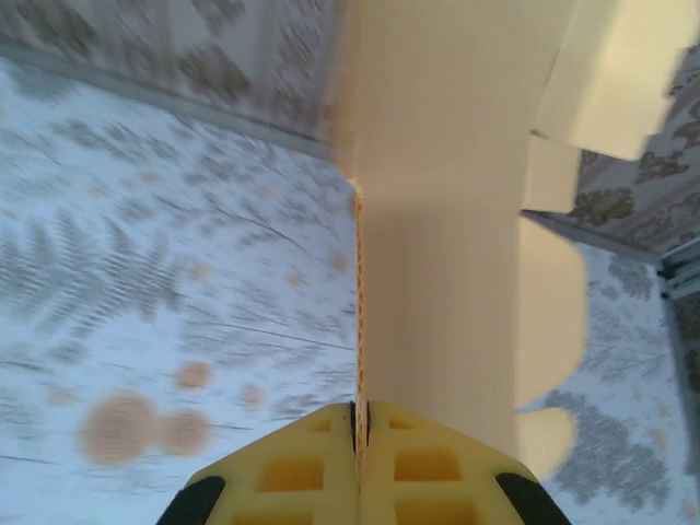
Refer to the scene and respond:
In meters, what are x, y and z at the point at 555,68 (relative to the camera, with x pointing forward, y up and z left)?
(0.210, 0.096, -0.100)

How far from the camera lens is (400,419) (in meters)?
0.081

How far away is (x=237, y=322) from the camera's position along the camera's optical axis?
0.332 m

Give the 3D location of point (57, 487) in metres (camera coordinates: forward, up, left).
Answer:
(0.260, -0.138, 0.182)

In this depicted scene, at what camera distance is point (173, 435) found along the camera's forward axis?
288mm

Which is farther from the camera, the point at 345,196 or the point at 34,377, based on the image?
the point at 345,196

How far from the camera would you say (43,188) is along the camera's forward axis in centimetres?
33.6

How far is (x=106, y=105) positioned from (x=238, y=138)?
0.119 m

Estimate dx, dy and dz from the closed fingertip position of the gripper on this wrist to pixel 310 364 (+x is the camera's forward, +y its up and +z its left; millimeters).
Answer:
(240, -44, 35)

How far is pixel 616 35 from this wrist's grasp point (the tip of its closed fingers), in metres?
0.225

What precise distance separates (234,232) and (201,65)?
0.536 ft

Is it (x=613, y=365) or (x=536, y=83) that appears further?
(x=613, y=365)

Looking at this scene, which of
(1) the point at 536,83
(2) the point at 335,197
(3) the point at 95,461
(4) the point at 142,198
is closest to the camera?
(1) the point at 536,83

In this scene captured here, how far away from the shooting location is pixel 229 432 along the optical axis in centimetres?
29.8

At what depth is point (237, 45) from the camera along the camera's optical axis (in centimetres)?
36.6

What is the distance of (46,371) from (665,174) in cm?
54.9

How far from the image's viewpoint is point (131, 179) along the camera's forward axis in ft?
1.177

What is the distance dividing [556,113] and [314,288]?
221 millimetres

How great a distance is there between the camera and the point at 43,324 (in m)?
0.295

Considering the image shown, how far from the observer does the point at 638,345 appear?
1.402ft

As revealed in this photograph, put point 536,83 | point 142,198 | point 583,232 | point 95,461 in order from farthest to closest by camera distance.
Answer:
1. point 583,232
2. point 142,198
3. point 95,461
4. point 536,83

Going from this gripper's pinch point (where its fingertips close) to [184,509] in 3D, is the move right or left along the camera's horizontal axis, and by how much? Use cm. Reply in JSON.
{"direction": "left", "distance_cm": 2.3}

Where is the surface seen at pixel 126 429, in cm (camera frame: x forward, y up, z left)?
(28.2, -11.1, 15.1)

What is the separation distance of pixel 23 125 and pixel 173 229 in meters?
0.155

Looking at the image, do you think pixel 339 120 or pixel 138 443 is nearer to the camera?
pixel 138 443

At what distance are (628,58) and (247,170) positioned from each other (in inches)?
11.73

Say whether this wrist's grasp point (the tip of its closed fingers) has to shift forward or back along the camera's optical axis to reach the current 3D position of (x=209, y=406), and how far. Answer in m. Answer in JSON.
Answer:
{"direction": "forward", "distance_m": 0.208}
